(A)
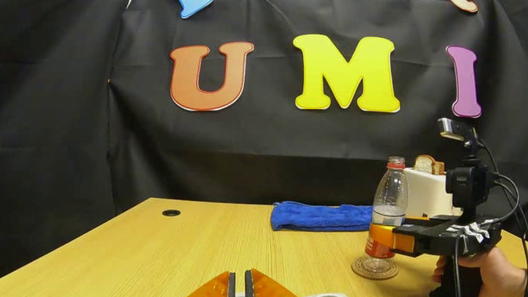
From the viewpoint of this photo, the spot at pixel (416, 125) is 71.3 centimetres away.
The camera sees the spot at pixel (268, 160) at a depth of 78.4 centimetres.
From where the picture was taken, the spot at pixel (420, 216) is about 56.5 centimetres away.
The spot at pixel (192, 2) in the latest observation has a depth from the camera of 89.4 centimetres.
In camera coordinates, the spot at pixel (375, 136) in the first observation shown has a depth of 74.1 centimetres.
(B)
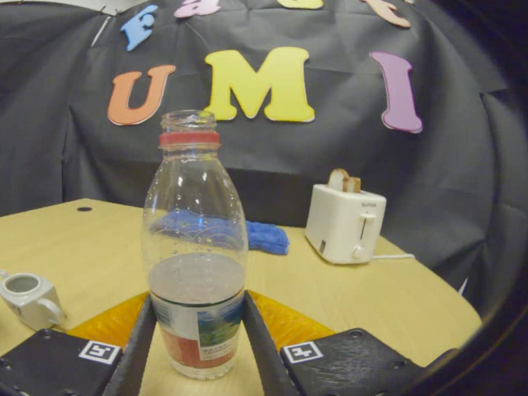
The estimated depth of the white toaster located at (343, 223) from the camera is 42.8 centimetres.
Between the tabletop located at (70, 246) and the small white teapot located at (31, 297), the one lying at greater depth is the tabletop.
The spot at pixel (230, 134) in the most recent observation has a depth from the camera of 66.4 centimetres.
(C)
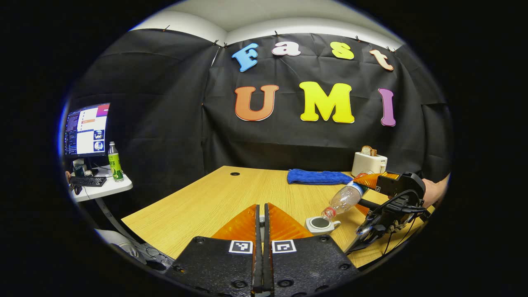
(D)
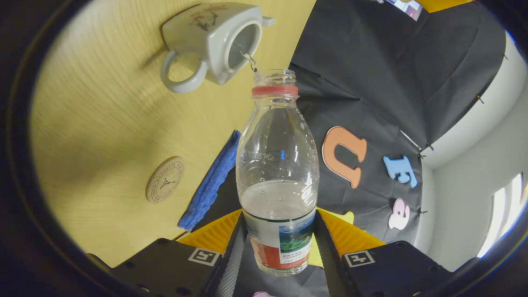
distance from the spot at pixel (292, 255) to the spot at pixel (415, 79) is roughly 123.4 centimetres
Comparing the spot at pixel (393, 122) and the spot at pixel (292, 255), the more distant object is the spot at pixel (393, 122).
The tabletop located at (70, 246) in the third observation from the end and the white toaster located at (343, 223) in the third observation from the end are 56.7 centimetres apart.
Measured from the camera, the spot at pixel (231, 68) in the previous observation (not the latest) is 87.4 centimetres away.
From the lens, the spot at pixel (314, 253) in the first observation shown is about 45.3 centimetres away.
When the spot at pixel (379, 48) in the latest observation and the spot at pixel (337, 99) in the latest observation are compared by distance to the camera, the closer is the spot at pixel (379, 48) in the latest observation.
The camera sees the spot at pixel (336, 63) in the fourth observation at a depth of 90.6 centimetres.
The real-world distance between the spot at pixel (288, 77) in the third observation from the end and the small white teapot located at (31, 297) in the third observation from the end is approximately 82.1 centimetres.
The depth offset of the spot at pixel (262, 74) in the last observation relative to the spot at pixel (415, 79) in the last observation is -56.9 centimetres.
